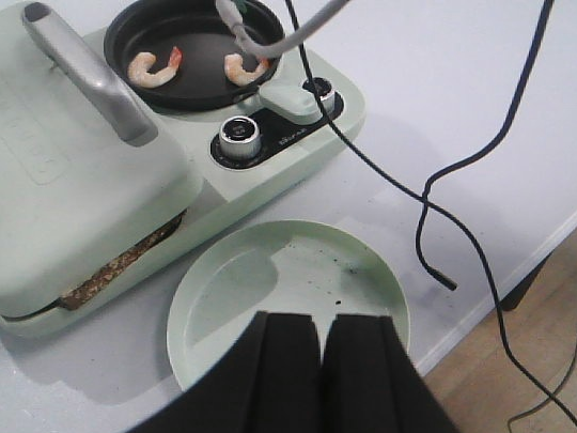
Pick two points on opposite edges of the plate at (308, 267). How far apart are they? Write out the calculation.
True size ≈ 18.0 cm
Opposite edges: (169, 317), (393, 274)
Apparent size = √((393 - 169)² + (317 - 274)²) = 228 px
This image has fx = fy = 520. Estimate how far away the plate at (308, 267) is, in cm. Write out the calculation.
Distance from the camera = focal length × true size / apparent size = 520 × 18.0 / 228 = 41.1 cm
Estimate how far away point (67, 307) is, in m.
0.351
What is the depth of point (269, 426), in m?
0.079
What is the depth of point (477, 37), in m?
0.642
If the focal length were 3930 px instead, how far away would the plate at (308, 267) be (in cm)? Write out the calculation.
Distance from the camera = focal length × true size / apparent size = 3930 × 18.0 / 228 = 310.3 cm
